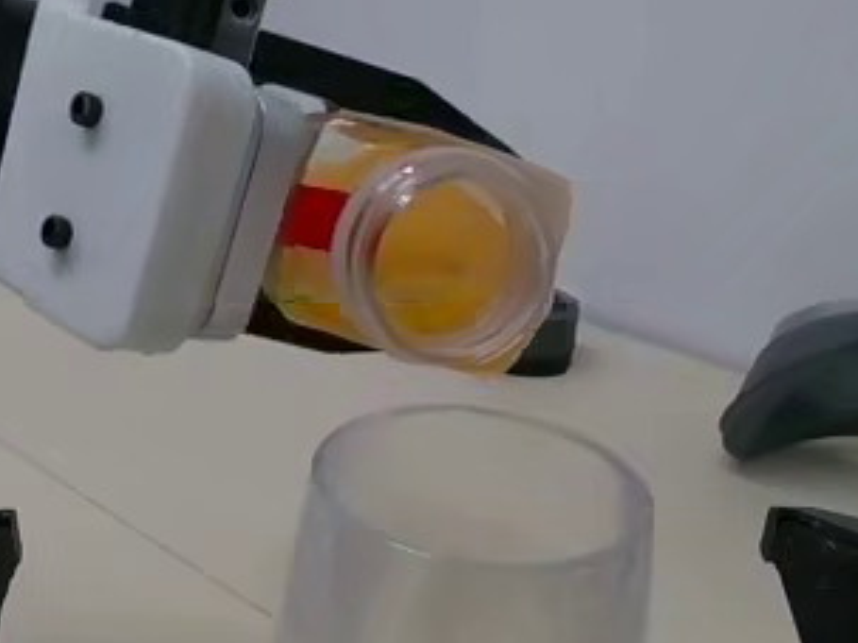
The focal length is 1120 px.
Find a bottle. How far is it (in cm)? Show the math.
Position in the image: (420, 256)
Endpoints: (285, 208), (553, 278)
Span in pixels = sqrt((553 - 285)**2 + (278 - 208)**2) = 277 px
Real span ~ 4.7 cm
Distance from the camera = focal length * real span / span in pixels = 1120 * 4.7 / 277 = 19.0 cm
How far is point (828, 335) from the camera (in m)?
0.52
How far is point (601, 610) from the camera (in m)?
0.19
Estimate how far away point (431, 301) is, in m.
0.19
